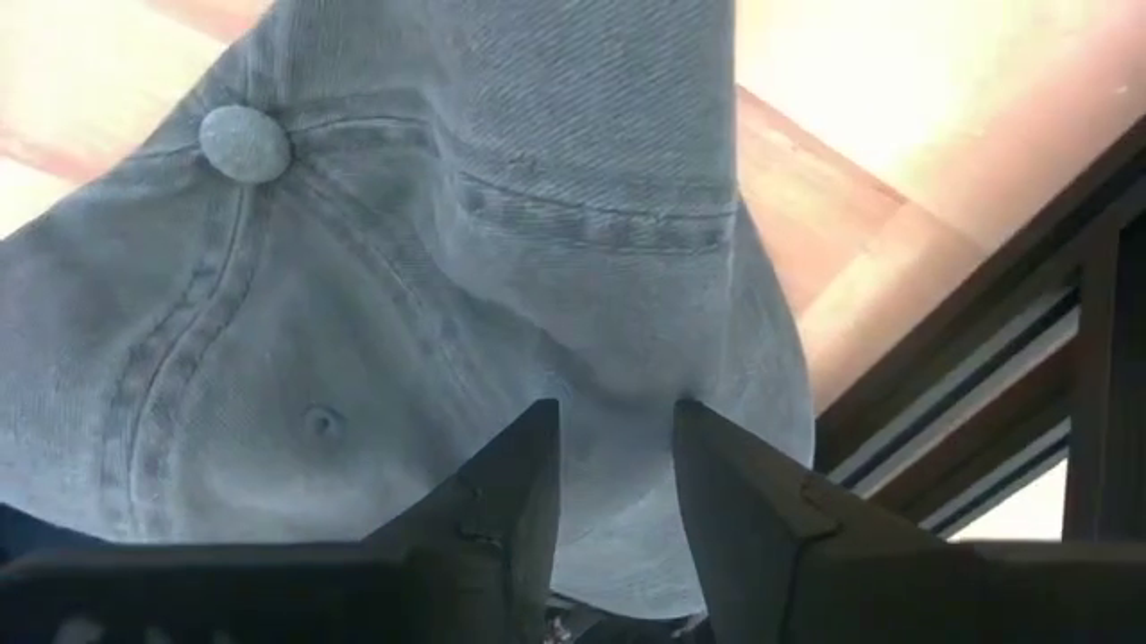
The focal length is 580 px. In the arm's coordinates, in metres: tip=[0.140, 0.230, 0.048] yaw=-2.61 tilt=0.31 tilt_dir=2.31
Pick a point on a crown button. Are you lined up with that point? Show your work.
Crown button: at (242, 145)
Spot straight below the gripper: (621, 399)
Offset right in the image ≈ -0.073 m
Offset up in the image ≈ 0.039 m
Image right, in the arm's axes = (cos(yaw), sin(yaw)) = (cos(-2.61), sin(-2.61)) = (-0.862, -0.507)
Image up, in the arm's axes = (-sin(yaw), cos(yaw)) = (0.507, -0.862)
Move = offset right × image right + offset up × image up = -0.073 × (-0.862, -0.507) + 0.039 × (0.507, -0.862) = (0.083, 0.003) m
Goal = tip + move = (0.140, 0.230) + (0.083, 0.003) = (0.223, 0.233) m
Length of the move = √(0.083² + 0.003²) = 0.083 m
Lined up (within 0.02 m)? 0.083 ≥ 0.02, so no
